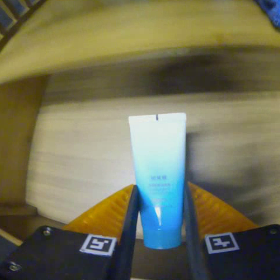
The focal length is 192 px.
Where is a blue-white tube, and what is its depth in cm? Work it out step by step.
Pixel: (158, 167)
Edge pixels: (135, 181), (185, 181)
Apparent span = 185 − 135 = 50 px
True span ≈ 3.5 cm
Distance from the camera = focal length × true span / apparent span = 192 × 3.5 / 50 = 13.4 cm
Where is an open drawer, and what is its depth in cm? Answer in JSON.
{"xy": [252, 155], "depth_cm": 23.0}
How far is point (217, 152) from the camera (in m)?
0.239
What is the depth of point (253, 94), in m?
0.264
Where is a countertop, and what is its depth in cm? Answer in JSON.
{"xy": [135, 24], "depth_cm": 17.8}
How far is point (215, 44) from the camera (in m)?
0.152
